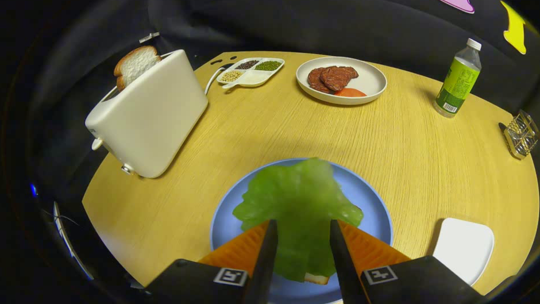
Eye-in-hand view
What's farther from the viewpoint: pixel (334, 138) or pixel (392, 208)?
pixel (334, 138)

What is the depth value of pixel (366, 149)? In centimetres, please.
25.7 centimeters

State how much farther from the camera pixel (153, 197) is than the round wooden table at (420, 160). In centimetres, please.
5.0 centimeters

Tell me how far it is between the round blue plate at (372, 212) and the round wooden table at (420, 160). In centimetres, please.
13.9 centimeters

